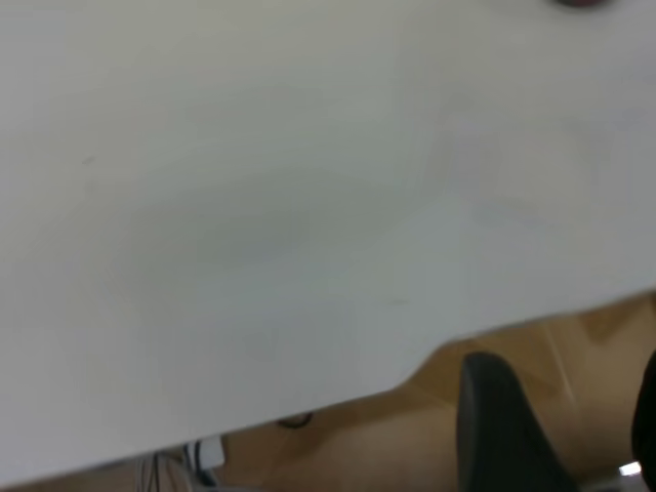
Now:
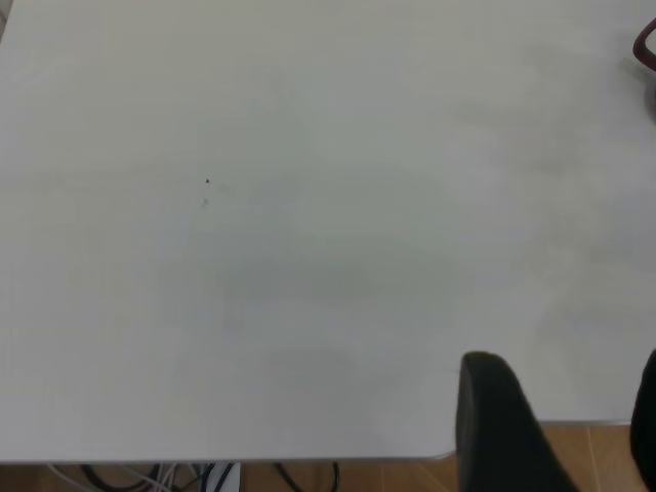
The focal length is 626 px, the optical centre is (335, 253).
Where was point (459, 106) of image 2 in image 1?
[347, 22]
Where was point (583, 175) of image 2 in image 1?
[485, 74]
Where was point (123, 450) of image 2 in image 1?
[75, 463]
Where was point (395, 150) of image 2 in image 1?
[289, 84]
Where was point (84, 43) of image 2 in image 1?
out of view
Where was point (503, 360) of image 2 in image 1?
[439, 282]
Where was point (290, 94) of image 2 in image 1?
[163, 43]
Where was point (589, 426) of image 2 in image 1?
[531, 327]
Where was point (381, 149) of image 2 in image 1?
[274, 86]
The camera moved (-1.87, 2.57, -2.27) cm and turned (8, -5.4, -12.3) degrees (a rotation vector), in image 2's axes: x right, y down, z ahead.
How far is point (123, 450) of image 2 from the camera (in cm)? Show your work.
Match in image 1: (75, 463)
Lens distortion: small
With the camera's turn undone = (75, 463) rotated by (-8, 5.4, 12.3) degrees = (82, 498)
Shift in y = 498 - 450 = 48 px
Pixels from centre = 498 - 253 = 245 px
Depth = (focal length * move down - pixels from centre * move ahead) / shift = (626 * 2.57 - 245 * (-2.27)) / 48 = (1608.82 - (-556.15)) / 48 = 2164.97 / 48 = 45.1 cm
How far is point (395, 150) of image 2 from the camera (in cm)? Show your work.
Match in image 1: (289, 84)
Lens distortion: small
With the camera's turn undone = (289, 84) rotated by (-8, 5.4, 12.3) degrees = (375, 175)
Shift in y = 175 - 150 = 25 px
Pixels from centre = 175 - 253 = -78 px
Depth = (focal length * move down - pixels from centre * move ahead) / shift = (626 * 2.57 - (-78) * (-2.27)) / 25 = (1608.82 - 177.06) / 25 = 1431.76 / 25 = 57.3 cm
